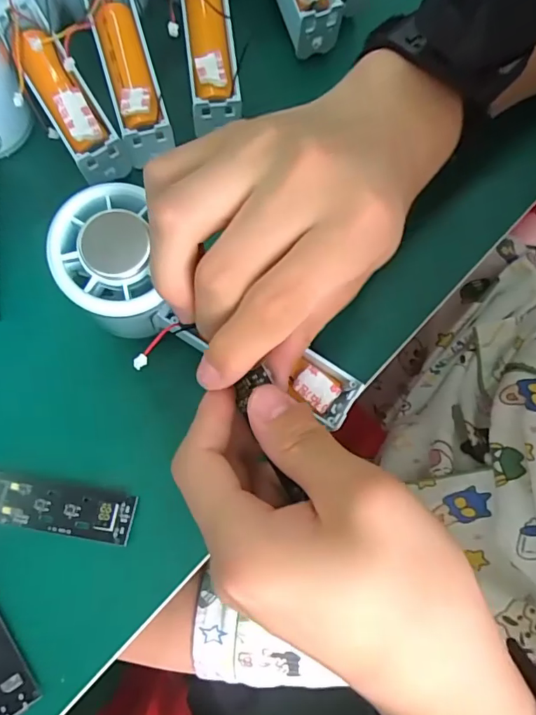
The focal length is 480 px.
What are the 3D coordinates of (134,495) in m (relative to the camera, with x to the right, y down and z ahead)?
(-0.067, 0.070, 0.231)

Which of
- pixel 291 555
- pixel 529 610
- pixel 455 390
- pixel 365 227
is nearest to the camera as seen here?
pixel 291 555

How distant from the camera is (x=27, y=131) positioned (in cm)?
27.9

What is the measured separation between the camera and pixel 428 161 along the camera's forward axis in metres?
0.22

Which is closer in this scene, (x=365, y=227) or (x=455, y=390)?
(x=365, y=227)

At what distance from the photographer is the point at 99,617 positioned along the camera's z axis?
0.21 metres

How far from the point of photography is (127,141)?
0.25 metres

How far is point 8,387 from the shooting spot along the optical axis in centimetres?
24.5

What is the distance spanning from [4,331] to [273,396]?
0.16 metres

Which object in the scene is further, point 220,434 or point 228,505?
point 220,434

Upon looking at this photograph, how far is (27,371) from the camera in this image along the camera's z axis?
248 millimetres

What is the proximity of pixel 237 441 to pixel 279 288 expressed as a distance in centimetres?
6.8

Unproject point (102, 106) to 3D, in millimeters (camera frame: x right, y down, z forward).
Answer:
(-85, -126, 250)

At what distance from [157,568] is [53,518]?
55mm

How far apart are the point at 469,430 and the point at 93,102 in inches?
13.20

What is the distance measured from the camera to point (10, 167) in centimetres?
27.9

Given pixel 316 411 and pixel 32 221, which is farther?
pixel 32 221

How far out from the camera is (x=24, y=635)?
209 mm

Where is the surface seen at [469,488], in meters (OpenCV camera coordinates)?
(0.149, 0.099, 0.352)

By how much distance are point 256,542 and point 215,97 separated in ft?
0.75

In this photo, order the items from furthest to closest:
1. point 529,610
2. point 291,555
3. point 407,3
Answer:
point 407,3
point 529,610
point 291,555

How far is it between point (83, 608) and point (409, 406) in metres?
0.31

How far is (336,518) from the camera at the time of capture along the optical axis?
0.473 ft
